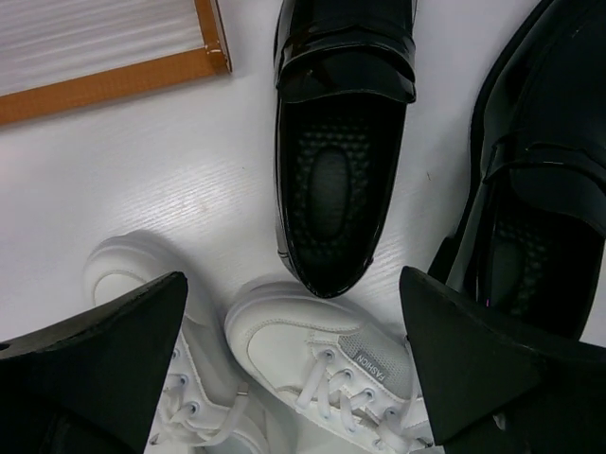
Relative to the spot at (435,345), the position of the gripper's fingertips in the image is higher.
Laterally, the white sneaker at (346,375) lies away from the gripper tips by 3.5 cm to the right.
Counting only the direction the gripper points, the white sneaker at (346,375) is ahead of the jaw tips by 1.0 cm.
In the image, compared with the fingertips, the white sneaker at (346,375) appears lower.
